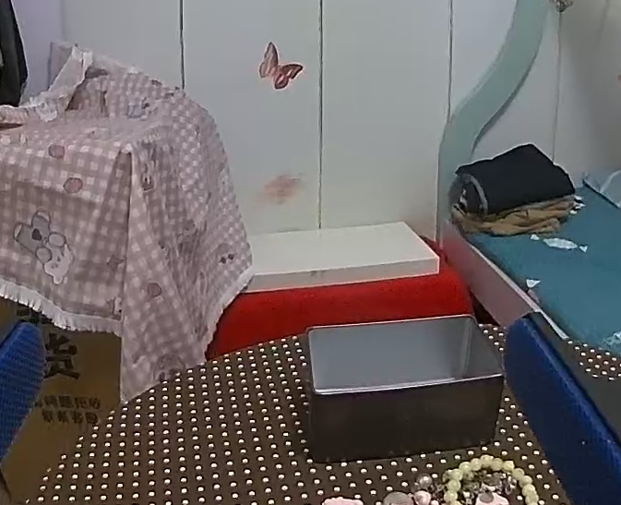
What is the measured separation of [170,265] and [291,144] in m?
0.771

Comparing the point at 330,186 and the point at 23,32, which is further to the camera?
the point at 330,186

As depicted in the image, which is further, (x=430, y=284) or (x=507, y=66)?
(x=507, y=66)

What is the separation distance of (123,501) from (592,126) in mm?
1911

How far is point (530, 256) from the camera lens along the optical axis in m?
1.419

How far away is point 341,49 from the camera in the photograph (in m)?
1.601

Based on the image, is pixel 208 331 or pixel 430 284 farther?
pixel 430 284

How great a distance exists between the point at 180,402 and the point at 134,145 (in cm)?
53.3

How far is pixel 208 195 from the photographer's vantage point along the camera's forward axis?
139.5 centimetres

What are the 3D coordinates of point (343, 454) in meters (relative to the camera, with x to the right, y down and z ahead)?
(0.026, 0.155, 0.417)

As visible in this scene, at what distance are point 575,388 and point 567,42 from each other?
75.46 inches

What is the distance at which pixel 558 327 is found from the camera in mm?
1150

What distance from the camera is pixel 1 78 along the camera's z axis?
1255 mm

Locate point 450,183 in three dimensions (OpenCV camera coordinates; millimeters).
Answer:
(445, -211, 1763)

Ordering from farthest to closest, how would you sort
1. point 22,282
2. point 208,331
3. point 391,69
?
point 391,69, point 208,331, point 22,282

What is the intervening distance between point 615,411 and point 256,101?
162.5 cm

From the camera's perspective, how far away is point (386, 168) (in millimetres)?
1758

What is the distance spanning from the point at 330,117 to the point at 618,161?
1.090 m

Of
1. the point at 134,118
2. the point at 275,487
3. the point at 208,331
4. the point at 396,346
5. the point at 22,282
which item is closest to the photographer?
the point at 275,487

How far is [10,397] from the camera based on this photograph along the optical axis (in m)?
0.095

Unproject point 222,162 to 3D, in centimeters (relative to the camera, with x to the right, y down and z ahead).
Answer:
(-24.0, -24.3, 153.7)

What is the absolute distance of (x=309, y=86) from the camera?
1.630m

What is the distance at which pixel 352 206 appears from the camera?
1.787 metres
